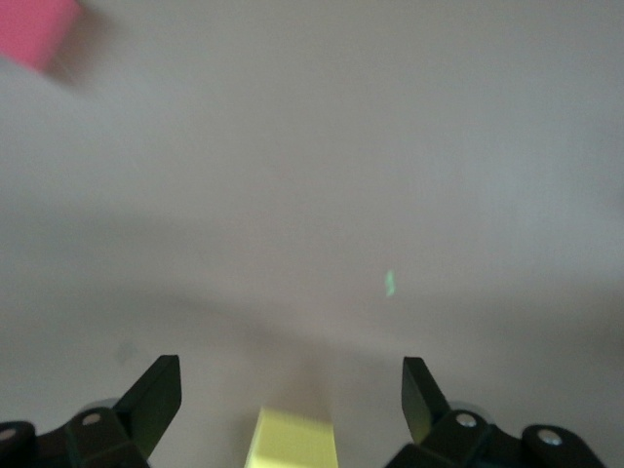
Work out how far the spot at x=279, y=27 is from the camera's viewpoint. In inches, please. Reply in plain English. Answer: It's 10.8 in away.
The spot at x=253, y=384 from the yellow block located at x=291, y=442, distance? In inches, please. Reply in plain English. Answer: I'd say 2.0 in.
Next, the distance between the spot at x=316, y=205 and the spot at x=279, y=27. In inches, please. Reply in plain English. Answer: approx 5.2 in
What is the depth value of the yellow block located at x=291, y=442? In inches, please. Reply in plain English. Answer: It's 11.0 in away.
